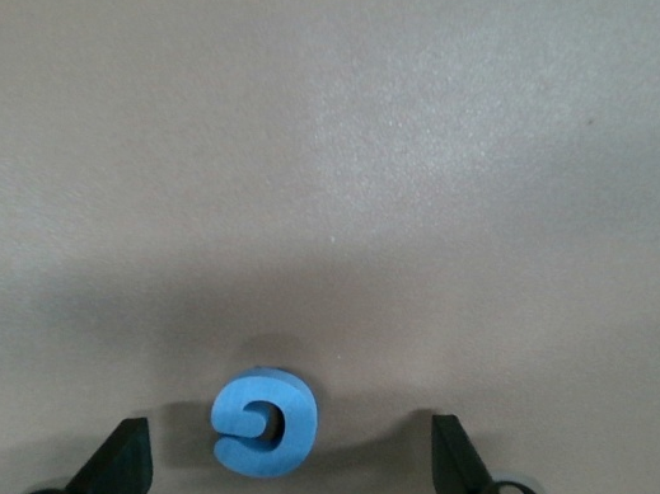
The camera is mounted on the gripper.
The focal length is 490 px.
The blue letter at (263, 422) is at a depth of 14.7 cm.
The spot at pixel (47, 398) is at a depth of 15.4 cm.
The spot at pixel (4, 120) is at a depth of 14.8 cm.
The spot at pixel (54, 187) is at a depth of 14.9 cm.
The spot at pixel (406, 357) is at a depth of 15.3 cm.
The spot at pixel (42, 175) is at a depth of 14.9 cm.
